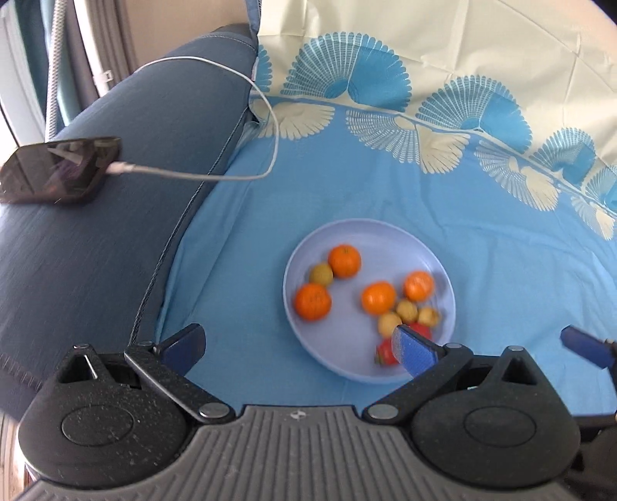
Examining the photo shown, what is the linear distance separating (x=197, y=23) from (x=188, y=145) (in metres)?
0.596

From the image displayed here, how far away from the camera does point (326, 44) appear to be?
0.425 m

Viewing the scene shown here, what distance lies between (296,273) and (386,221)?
0.502 feet

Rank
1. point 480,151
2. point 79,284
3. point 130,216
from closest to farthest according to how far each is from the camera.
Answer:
point 79,284, point 130,216, point 480,151

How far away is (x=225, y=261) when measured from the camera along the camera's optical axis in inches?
12.89

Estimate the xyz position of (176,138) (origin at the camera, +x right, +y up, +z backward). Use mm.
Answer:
(-139, 134, -281)

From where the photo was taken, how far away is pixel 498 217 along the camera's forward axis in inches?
15.82

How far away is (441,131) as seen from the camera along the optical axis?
0.495 metres

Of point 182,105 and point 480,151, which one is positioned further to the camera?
point 480,151

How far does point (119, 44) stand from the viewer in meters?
0.531

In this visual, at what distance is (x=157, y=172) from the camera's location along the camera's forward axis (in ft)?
0.670

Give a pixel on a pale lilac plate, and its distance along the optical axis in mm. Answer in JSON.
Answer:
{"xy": [390, 239], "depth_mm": 344}

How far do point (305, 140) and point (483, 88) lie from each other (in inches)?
15.57

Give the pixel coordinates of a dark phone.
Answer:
[58, 169]

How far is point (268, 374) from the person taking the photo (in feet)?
0.846

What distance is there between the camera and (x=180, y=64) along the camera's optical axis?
0.328 meters

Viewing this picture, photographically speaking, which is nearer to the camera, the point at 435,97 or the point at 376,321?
the point at 376,321

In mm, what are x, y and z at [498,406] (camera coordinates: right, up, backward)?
(48, -35, -50)

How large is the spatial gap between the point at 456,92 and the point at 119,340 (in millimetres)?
665

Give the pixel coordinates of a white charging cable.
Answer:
[216, 177]
